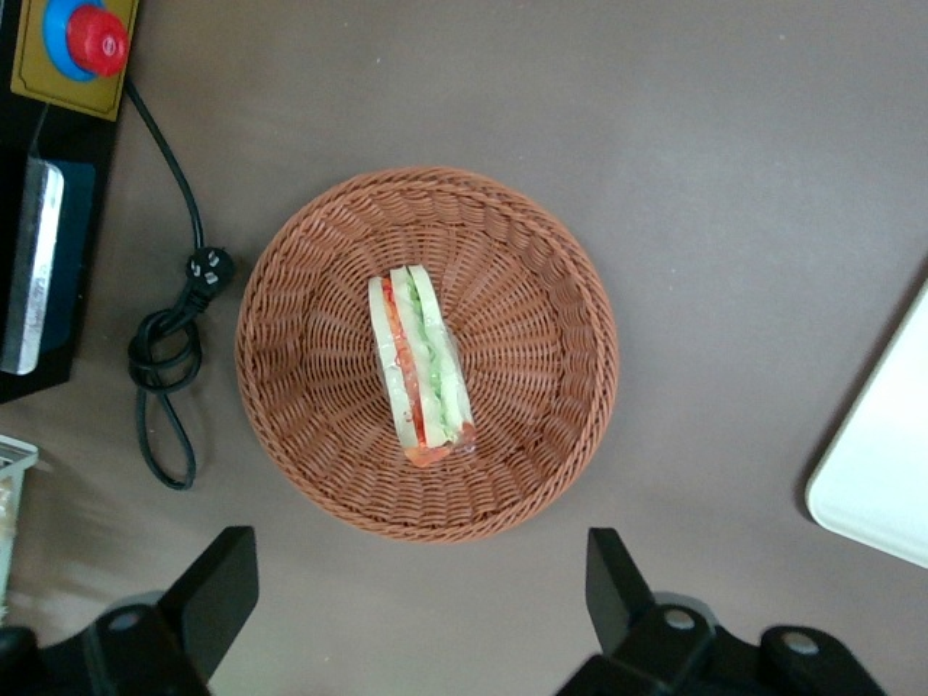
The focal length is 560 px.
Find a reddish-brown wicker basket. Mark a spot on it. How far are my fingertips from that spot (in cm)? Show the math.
Where the fingertips would meet: at (426, 535), depth ≈ 16.3 cm
Reddish-brown wicker basket: at (313, 276), depth ≈ 45.6 cm
Ahead = object depth - fingertip depth = 45.6 - 16.3 = 29.3 cm
Right of the fingertips ≈ -11.3 cm
Down from the fingertips ≈ -11.7 cm
Distance = √(ahead² + right² + down²) = √(29.3² + (-11.3)² + (-11.7)²) = 33.5 cm
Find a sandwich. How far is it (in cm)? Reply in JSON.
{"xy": [419, 366], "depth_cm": 38.8}
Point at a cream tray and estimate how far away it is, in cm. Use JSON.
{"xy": [886, 466], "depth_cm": 47.3}
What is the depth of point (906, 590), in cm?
49.9
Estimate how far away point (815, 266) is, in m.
0.45
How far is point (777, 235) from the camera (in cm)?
44.2
